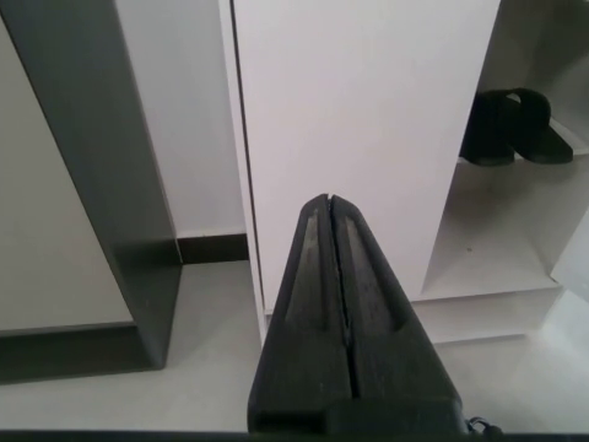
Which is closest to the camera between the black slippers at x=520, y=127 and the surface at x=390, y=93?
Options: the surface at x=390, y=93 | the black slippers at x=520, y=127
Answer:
the surface at x=390, y=93
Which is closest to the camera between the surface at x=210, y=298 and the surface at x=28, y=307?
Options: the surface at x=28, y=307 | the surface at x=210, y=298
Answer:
the surface at x=28, y=307
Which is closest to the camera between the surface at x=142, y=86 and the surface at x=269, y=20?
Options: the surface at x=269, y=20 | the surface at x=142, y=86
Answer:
the surface at x=269, y=20
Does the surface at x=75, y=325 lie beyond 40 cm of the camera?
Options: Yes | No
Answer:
Yes
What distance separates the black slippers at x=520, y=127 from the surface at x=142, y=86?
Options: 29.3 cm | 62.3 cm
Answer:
62.3 cm
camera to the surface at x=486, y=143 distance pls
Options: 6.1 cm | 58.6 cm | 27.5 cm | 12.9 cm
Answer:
58.6 cm
